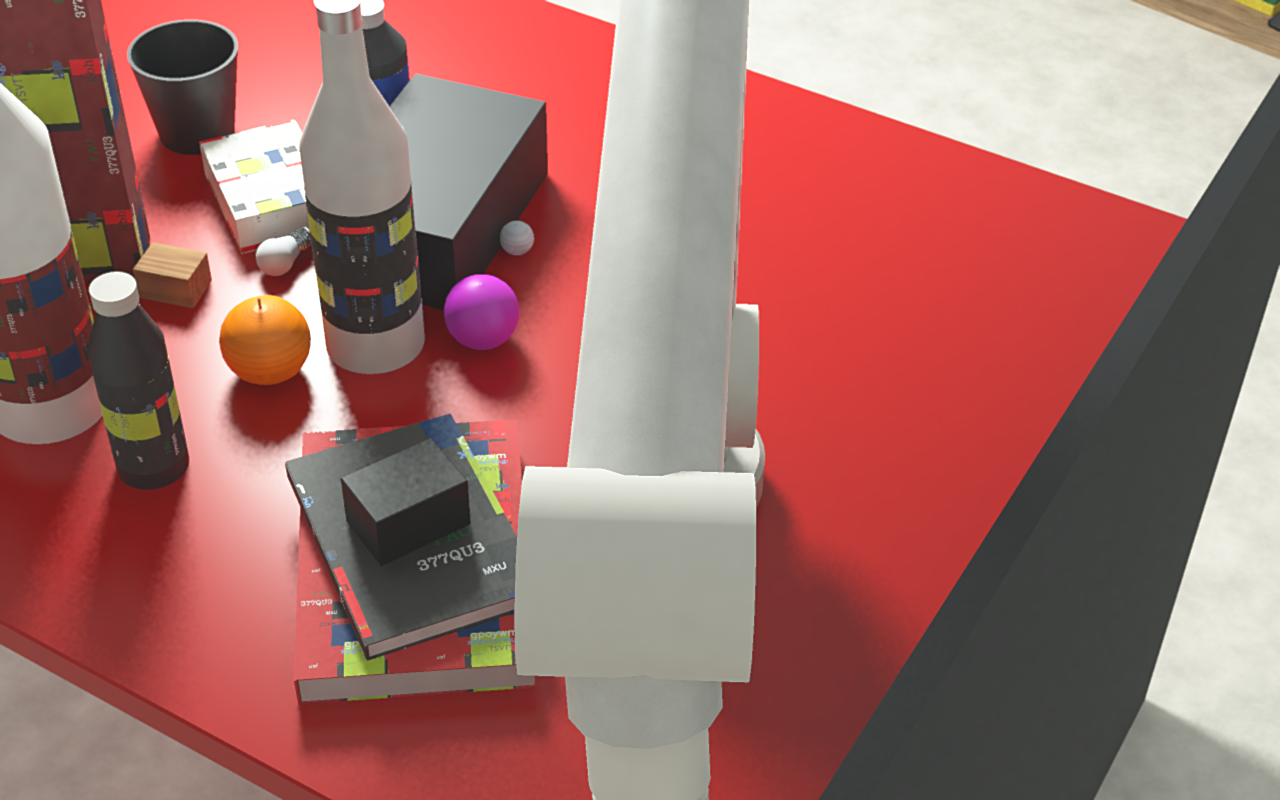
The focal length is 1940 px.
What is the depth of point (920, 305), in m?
1.53
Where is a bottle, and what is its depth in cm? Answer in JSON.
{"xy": [135, 386], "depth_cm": 130.4}
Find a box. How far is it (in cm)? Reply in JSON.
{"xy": [258, 182], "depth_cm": 157.2}
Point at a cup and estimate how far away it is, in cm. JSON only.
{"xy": [189, 99], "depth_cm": 160.6}
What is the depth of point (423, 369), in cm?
146.6
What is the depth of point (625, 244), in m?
0.96
